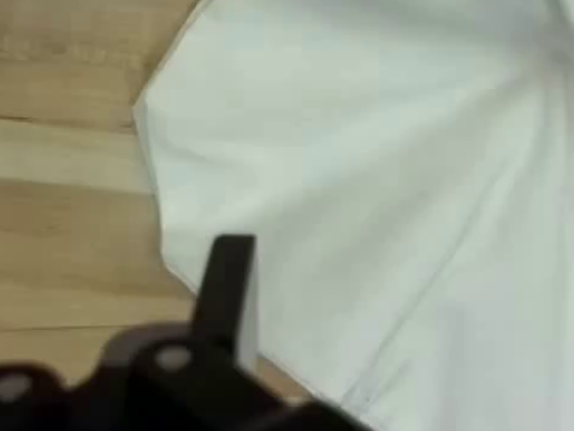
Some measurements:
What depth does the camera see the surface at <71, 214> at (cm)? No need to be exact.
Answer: ~37 cm.
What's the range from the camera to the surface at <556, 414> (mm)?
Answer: ~444 mm.
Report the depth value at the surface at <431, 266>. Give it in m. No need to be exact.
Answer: ~0.37 m.
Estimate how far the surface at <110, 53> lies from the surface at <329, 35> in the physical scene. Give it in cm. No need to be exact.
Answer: ~8 cm.
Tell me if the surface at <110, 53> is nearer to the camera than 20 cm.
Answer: No.
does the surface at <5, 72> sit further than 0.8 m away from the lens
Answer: No.
